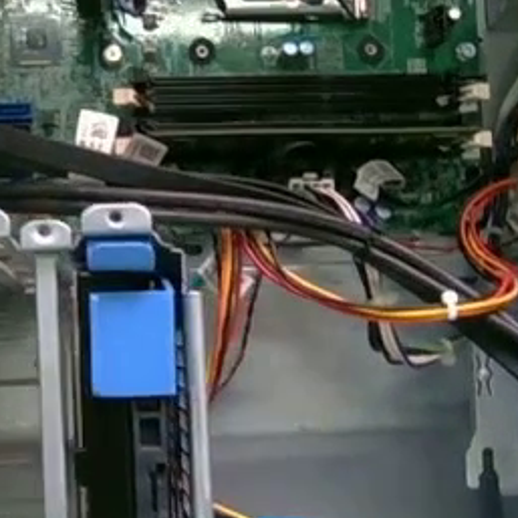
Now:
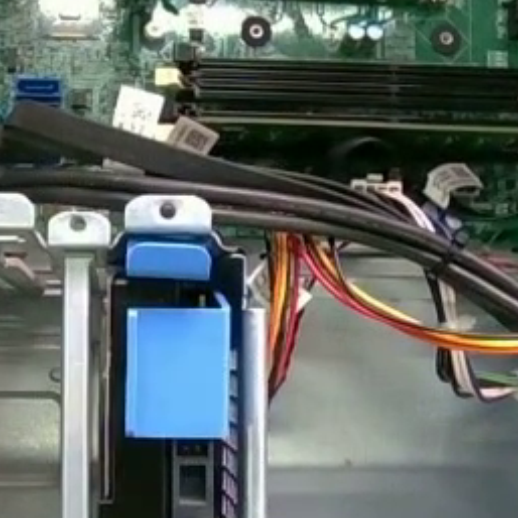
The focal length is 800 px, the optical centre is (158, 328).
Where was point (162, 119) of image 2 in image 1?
[120, 135]
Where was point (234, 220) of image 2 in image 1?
[184, 220]
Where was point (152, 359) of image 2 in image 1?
[110, 334]
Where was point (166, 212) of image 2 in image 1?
[115, 218]
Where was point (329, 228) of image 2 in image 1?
[265, 223]
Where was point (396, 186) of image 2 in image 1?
[328, 183]
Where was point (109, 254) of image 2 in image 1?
[72, 254]
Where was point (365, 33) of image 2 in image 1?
[298, 48]
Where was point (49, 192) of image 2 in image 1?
[23, 203]
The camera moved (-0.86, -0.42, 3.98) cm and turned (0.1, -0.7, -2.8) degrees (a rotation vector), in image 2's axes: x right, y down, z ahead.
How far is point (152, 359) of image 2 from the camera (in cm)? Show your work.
Same point in image 1: (110, 334)
Lens distortion: small
Corrected for the turn = (110, 334) rotated by (-0.1, 0.7, 2.8) degrees = (120, 333)
Shift in x = 120 - 152 = -32 px
Pixels from centre = 120 - 158 = -38 px
Depth = (focal length * move right - pixels from centre * move ahead) / shift = (800 * (-0.86) - (-38) * 3.98) / (-32) = (-688 - (-151.24)) / (-32) = -536.76 / (-32) = 16.8 cm
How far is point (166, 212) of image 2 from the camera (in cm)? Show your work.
Same point in image 1: (115, 218)
Lens distortion: small
Corrected for the turn = (115, 218) rotated by (-0.1, 0.7, 2.8) degrees = (130, 218)
Shift in x = 130 - 166 = -36 px
Pixels from centre = 130 - 158 = -28 px
Depth = (focal length * move right - pixels from centre * move ahead) / shift = (800 * (-0.86) - (-28) * 3.98) / (-36) = (-688 - (-111.44)) / (-36) = -576.56 / (-36) = 16.0 cm
